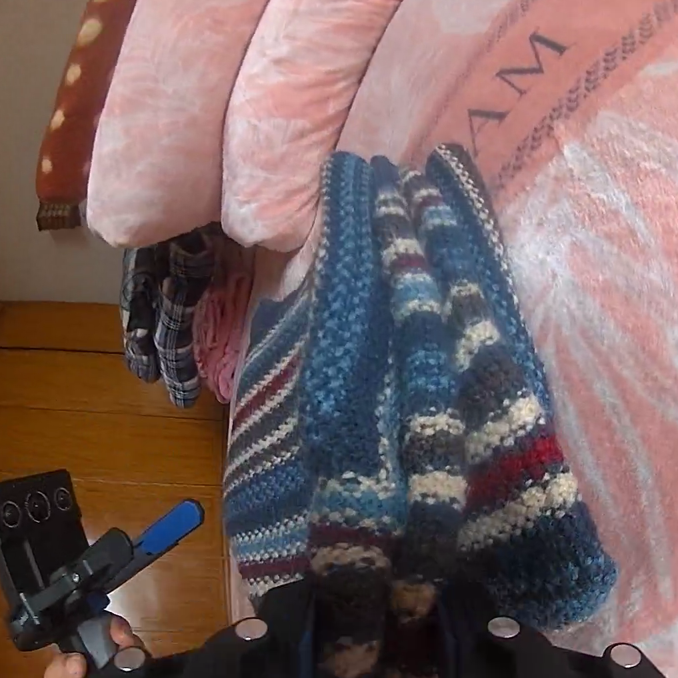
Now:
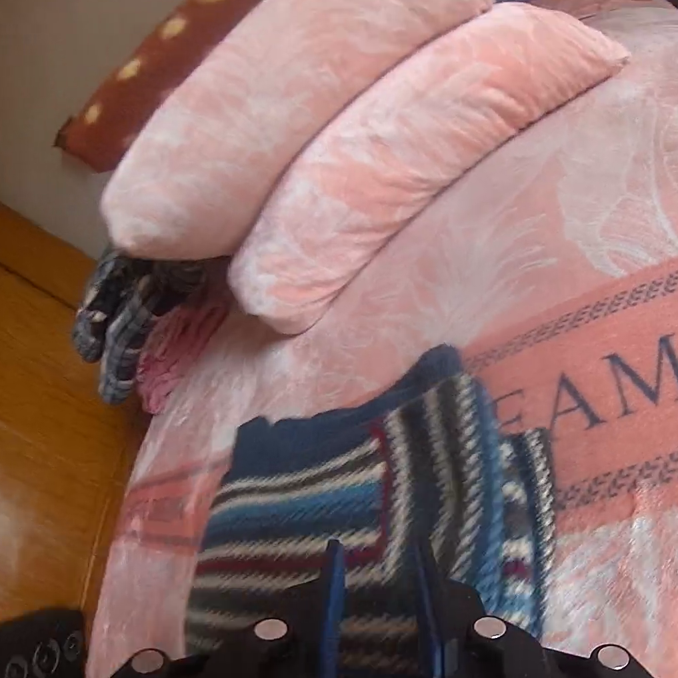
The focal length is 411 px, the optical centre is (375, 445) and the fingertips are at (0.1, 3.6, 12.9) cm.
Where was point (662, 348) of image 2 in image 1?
[533, 41]
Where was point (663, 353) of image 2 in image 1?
[535, 43]
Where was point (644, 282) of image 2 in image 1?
[505, 17]
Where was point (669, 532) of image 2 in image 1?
[598, 137]
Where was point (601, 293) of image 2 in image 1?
[477, 46]
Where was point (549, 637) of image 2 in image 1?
[537, 298]
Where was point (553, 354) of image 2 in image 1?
[459, 104]
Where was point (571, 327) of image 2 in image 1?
[465, 80]
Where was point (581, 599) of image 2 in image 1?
[552, 242]
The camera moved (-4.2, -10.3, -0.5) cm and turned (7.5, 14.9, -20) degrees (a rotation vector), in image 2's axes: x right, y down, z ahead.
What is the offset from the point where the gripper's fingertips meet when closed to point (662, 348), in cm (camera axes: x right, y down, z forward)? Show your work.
Same point in image 1: (533, 41)
Lens distortion: too large to triangulate
Depth by eye ≈ 17.0 cm
Right of the camera ≈ 14.8 cm
Down from the camera ≈ -5.0 cm
Offset = (right, down, depth) − fingertips = (14.8, -5.0, 17.0) − (0.1, 3.6, 12.9) = (14.7, -8.6, 4.1) cm
Between the fingers? no
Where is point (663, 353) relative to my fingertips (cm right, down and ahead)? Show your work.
Same point in image 1: (535, 43)
Lens distortion: too large to triangulate
Depth by eye ≈ 16.8 cm
Right of the camera ≈ 14.7 cm
Down from the camera ≈ -4.7 cm
Offset = (right, down, depth) − fingertips = (14.7, -4.7, 16.8) − (0.1, 3.6, 12.9) = (14.6, -8.3, 3.9) cm
Between the fingers? no
